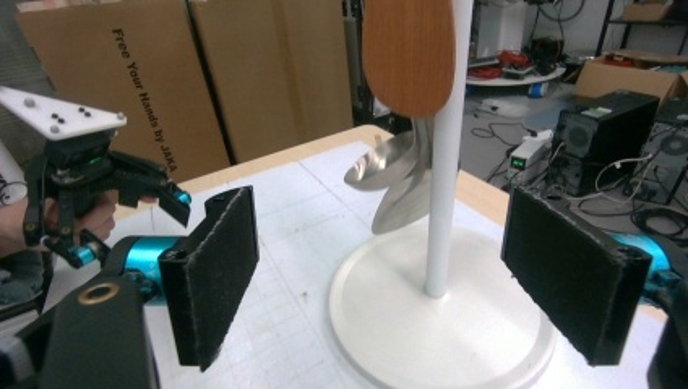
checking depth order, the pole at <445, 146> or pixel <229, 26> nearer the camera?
pole at <445, 146>
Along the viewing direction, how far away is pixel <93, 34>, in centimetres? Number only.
152.8
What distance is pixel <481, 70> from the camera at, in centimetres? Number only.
284.6
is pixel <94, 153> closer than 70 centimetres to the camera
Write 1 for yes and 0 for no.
1
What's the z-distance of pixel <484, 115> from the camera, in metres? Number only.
2.481
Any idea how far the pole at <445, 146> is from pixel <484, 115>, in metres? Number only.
2.464
